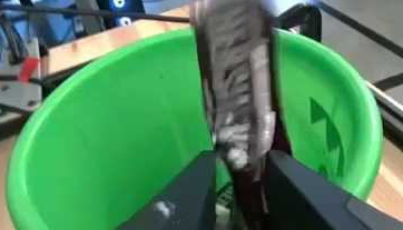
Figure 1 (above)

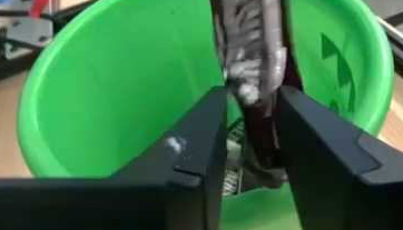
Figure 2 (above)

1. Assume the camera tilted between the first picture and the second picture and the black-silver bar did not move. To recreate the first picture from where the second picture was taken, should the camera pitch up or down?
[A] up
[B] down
[A] up
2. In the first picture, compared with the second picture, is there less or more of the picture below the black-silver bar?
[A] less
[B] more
[A] less
